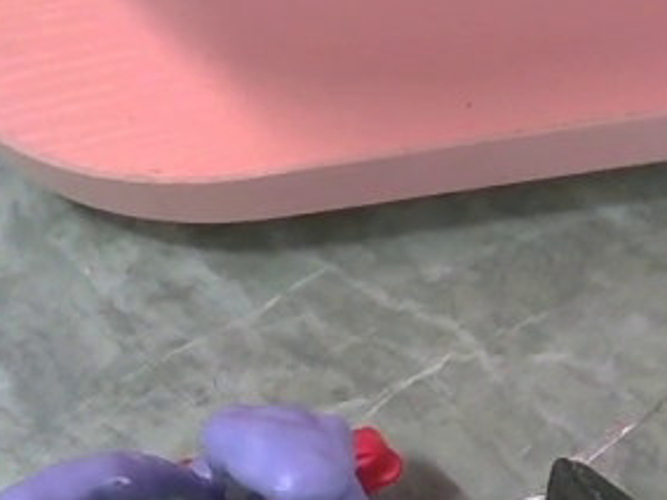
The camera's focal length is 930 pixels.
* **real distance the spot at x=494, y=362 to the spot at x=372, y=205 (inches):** 1.8
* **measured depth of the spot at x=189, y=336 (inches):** 7.8
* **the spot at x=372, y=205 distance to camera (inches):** 8.0
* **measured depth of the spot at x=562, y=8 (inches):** 7.2
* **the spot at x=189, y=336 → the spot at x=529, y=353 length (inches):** 2.8
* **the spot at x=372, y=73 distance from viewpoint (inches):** 7.3
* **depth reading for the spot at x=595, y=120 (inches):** 6.7
